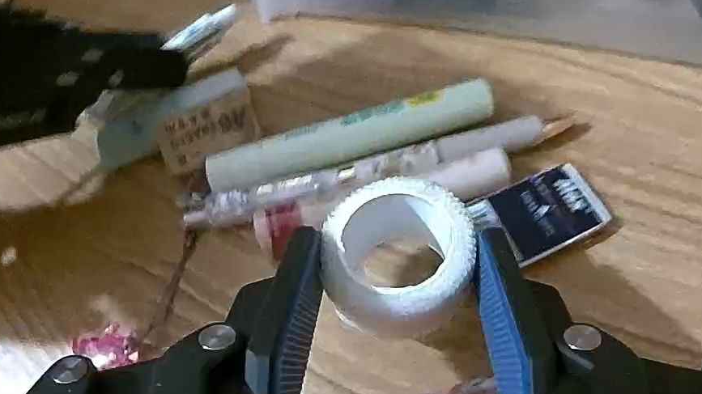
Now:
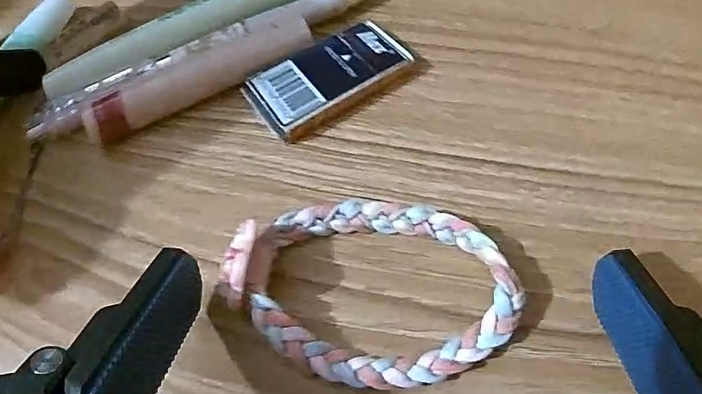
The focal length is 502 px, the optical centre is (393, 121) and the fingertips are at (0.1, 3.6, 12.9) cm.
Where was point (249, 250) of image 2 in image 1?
out of view
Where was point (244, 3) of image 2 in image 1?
[437, 119]
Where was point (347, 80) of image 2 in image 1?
[544, 237]
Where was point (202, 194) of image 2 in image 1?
[380, 335]
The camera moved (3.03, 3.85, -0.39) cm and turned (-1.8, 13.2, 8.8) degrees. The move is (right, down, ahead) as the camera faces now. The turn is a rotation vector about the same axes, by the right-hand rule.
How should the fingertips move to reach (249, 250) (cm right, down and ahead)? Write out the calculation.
Same point in image 1: out of view, so can't triangulate
Depth ≈ 11.1 cm
Right of the camera ≈ -3.3 cm
Down from the camera ≈ 3.0 cm
Offset = (right, down, depth) - fingertips = (-3.3, 3.0, 11.1) - (0.1, 3.6, 12.9) = (-3.4, -0.6, -1.8) cm
Between the fingers? maybe
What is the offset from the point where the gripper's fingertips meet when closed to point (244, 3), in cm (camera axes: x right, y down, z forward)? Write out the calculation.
Same point in image 1: (437, 119)
Lens distortion: small
Corrected for the turn = (437, 119) rotated by (1.8, -13.2, -8.8) degrees = (319, 105)
Disparity in y = 105 - 3 = 102 px
Pixels from centre = 105 - 121 = -16 px
Depth = (focal length * move down - pixels from centre * move ahead) / disparity = (502 * 3.85 - (-16) * (-0.39)) / 102 = (1932.7 - 6.24) / 102 = 1926.46 / 102 = 18.9 cm
Right of the camera ≈ -5.8 cm
Down from the camera ≈ -4.7 cm
Offset = (right, down, depth) - fingertips = (-5.8, -4.7, 18.9) - (0.1, 3.6, 12.9) = (-5.9, -8.3, 6.0) cm
Between the fingers? no
